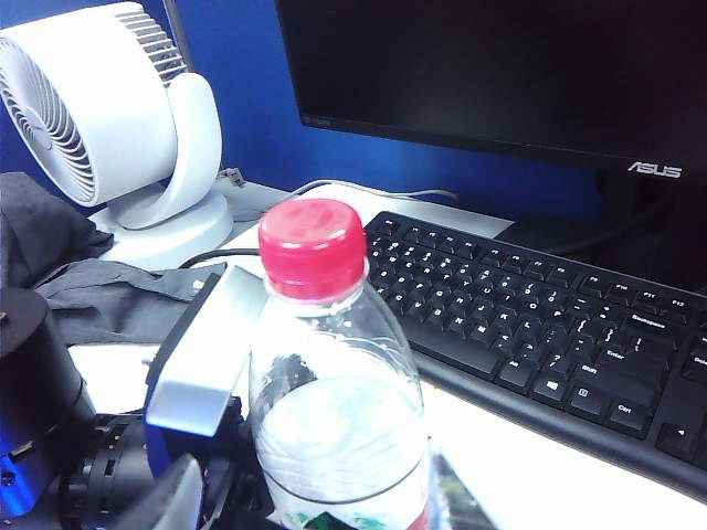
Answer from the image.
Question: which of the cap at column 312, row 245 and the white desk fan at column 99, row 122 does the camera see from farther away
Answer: The white desk fan.

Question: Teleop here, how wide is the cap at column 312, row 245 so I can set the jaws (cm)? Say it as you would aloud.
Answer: Three centimetres.

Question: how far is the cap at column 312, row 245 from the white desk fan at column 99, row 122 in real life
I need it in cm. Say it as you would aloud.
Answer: Forty-two centimetres.

